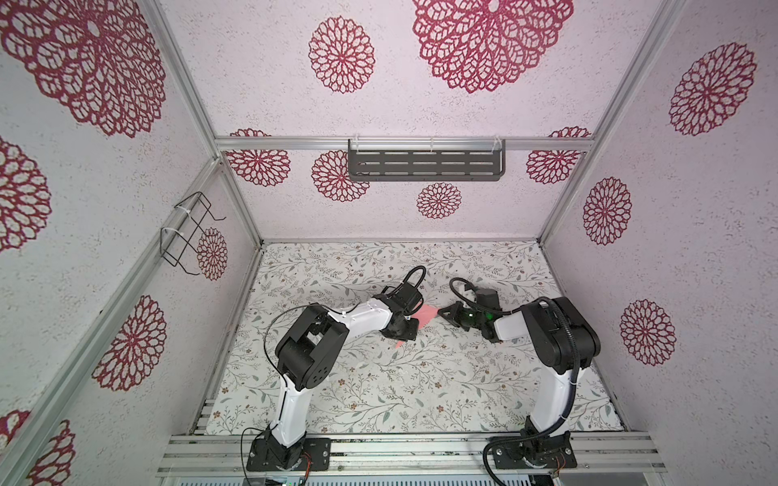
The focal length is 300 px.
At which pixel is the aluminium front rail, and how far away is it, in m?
(198, 455), 0.766 m
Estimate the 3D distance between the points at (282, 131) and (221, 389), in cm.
78.7
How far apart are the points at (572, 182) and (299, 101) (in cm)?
93.5
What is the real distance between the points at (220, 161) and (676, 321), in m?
1.33
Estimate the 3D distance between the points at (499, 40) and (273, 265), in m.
1.00
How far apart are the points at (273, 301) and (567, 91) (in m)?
1.12
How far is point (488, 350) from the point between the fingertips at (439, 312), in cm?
19.4
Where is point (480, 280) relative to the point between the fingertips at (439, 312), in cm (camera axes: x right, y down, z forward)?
16.9, -10.2, 9.4
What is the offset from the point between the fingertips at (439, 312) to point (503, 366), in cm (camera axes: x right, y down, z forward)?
17.2, 14.7, -11.6
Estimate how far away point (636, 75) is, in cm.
79.4
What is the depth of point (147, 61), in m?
0.70
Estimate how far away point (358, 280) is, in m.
1.11
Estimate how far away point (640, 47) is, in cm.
76.6
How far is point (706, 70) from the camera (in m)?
0.64
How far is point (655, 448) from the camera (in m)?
0.77
